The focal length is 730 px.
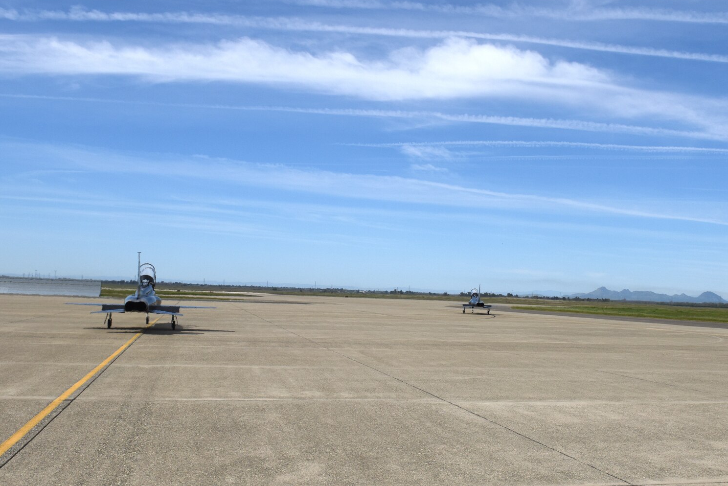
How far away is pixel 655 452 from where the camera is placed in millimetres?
8427

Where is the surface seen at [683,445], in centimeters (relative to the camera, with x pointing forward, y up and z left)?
(888, -248, -391)

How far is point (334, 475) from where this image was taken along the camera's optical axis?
7.01m

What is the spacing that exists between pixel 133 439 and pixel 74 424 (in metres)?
1.27

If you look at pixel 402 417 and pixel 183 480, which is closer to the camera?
pixel 183 480

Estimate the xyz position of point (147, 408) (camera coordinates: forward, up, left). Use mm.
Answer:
(10493, -2371, 3094)

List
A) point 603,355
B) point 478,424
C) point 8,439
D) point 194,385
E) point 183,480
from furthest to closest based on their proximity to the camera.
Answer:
point 603,355
point 194,385
point 478,424
point 8,439
point 183,480

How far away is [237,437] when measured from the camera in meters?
8.71

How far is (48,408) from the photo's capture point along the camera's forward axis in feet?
33.7

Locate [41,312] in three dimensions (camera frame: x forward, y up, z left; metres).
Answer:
(38.27, -3.62, 16.74)

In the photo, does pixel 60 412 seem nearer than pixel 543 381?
Yes

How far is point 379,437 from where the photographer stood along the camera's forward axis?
8.92m

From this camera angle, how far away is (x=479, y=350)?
22.1 m

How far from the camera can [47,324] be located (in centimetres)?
2901

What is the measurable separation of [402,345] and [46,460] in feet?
54.8

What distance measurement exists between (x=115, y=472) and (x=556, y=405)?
741cm

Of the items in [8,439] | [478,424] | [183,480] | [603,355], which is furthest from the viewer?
[603,355]

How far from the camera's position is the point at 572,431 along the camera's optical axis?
9.62 meters

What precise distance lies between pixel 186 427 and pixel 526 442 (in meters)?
4.21

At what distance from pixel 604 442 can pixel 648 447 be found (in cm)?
50

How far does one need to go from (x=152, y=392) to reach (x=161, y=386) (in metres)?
0.71

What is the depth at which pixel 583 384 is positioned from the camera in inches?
573

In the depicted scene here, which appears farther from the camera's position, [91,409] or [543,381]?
[543,381]
